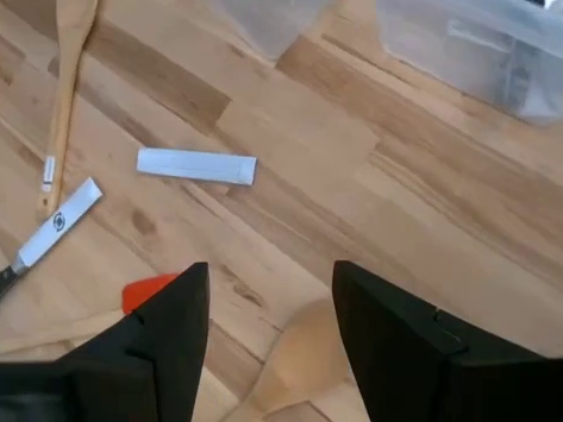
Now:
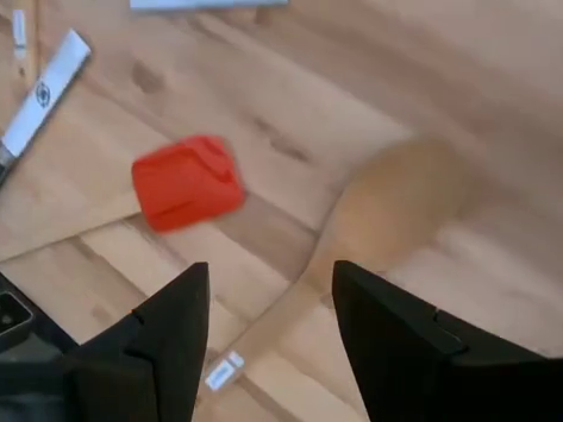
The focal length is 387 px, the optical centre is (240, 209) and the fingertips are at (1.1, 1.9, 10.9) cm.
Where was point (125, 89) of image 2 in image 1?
[125, 228]
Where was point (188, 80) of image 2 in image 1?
[174, 229]
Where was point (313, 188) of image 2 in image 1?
[262, 326]
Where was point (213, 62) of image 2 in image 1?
[194, 219]
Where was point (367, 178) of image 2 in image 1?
[301, 324]
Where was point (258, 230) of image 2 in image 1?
[219, 354]
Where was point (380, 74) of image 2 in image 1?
[314, 248]
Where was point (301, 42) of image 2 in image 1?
[258, 215]
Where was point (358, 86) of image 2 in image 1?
[298, 254]
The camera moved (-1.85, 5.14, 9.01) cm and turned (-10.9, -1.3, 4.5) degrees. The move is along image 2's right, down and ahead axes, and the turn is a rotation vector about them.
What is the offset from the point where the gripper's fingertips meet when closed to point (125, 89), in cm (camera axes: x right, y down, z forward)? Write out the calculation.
Same point in image 1: (125, 228)
Lens distortion: small
With the camera's turn undone = (125, 228) rotated by (10.9, 1.3, -4.5) degrees = (133, 163)
Disparity in y = 163 - 89 = 74 px
Pixels from centre = 163 - 209 = -46 px
Depth = (focal length * move down - pixels from centre * move ahead) / disparity = (387 * 5.14 - (-46) * 9.01) / 74 = (1989.18 - (-414.46)) / 74 = 2403.64 / 74 = 32.5 cm
Right of the camera = (x - centre x) * depth / focal length = (125 - 240) * 32.5 / 387 = -9.7 cm
Down from the camera = (y - centre y) * depth / focal length = (89 - 209) * 32.5 / 387 = -10.1 cm
Offset = (right, down, depth) - fingertips = (-9.7, -10.1, 32.5) - (1.1, 1.9, 10.9) = (-10.8, -12.0, 21.6) cm
Between the fingers? no
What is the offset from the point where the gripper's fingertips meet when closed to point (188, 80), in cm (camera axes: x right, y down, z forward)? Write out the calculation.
Same point in image 1: (174, 229)
Lens distortion: small
With the camera's turn undone = (174, 229) rotated by (10.9, 1.3, -4.5) degrees = (181, 160)
Disparity in y = 160 - 80 = 80 px
Pixels from centre = 160 - 209 = -49 px
Depth = (focal length * move down - pixels from centre * move ahead) / disparity = (387 * 5.14 - (-49) * 9.01) / 80 = (1989.18 - (-441.49)) / 80 = 2430.67 / 80 = 30.4 cm
Right of the camera = (x - centre x) * depth / focal length = (188 - 240) * 30.4 / 387 = -4.1 cm
Down from the camera = (y - centre y) * depth / focal length = (80 - 209) * 30.4 / 387 = -10.1 cm
Offset = (right, down, depth) - fingertips = (-4.1, -10.1, 30.4) - (1.1, 1.9, 10.9) = (-5.2, -12.0, 19.5) cm
Between the fingers? no
